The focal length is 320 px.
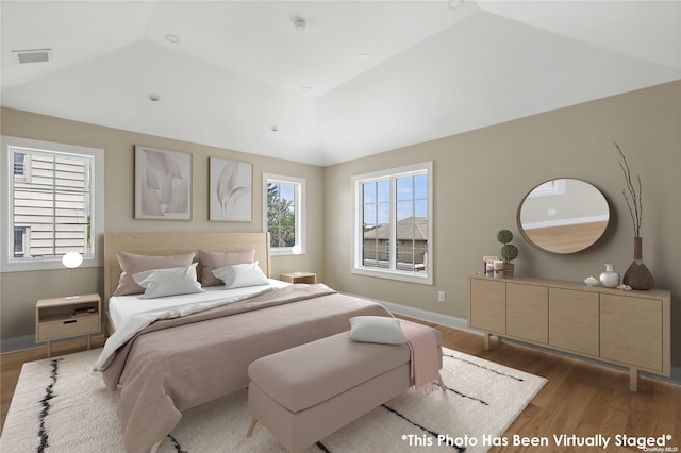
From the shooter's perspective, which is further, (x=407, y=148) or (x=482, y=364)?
(x=407, y=148)

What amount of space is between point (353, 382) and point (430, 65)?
9.98 feet

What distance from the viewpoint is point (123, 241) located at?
3625 mm

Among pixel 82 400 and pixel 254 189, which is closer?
pixel 82 400

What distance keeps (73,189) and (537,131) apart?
498cm

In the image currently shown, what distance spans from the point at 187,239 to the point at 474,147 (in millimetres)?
3733

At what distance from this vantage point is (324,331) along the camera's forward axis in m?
2.51

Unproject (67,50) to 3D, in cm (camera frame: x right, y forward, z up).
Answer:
(-230, 267, 148)

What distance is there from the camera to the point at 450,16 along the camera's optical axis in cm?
270

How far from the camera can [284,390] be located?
1573 mm

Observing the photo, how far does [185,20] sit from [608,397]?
4440 millimetres

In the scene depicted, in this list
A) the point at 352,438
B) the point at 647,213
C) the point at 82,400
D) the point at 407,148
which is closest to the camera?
the point at 352,438

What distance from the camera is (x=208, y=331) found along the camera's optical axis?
2.18 m

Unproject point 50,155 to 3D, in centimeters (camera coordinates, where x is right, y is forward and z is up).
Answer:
(-306, 336, 75)

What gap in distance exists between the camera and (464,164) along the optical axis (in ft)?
12.6

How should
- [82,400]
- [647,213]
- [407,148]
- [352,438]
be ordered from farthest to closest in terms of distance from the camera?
[407,148] → [647,213] → [82,400] → [352,438]

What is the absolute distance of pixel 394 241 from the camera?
4.75 meters

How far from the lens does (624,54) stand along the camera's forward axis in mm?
2559

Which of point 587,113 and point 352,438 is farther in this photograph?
point 587,113

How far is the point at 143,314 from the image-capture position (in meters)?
2.36

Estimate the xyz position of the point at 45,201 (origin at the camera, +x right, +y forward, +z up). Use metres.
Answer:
(-3.09, 3.32, 0.26)

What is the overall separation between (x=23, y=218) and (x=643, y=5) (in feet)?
17.8

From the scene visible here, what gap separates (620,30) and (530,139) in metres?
1.14
